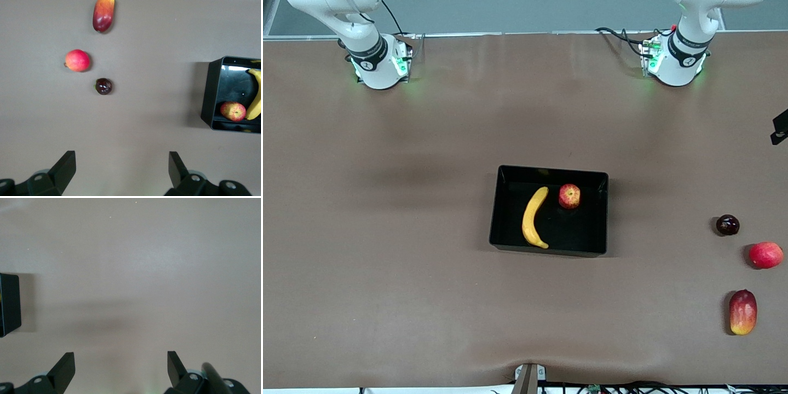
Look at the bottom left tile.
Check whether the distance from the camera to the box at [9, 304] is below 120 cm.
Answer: Yes.
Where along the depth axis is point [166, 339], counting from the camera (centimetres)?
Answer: Approx. 66.2 cm.
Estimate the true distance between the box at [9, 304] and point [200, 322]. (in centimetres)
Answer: Approx. 75.2 cm.
